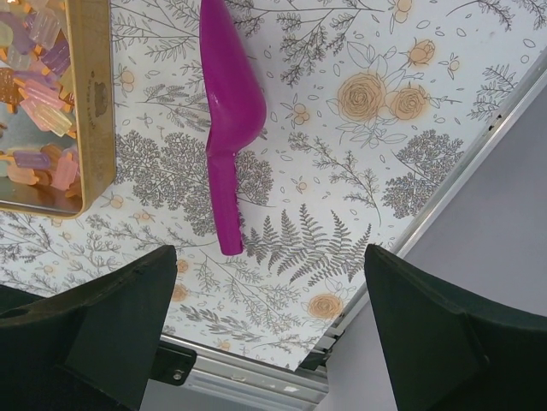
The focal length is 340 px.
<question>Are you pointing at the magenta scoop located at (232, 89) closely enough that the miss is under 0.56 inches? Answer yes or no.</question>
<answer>No</answer>
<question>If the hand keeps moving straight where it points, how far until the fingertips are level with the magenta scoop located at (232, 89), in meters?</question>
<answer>The forward distance from the fingertips along the gripper's axis to the magenta scoop located at (232, 89) is 0.128 meters.</answer>
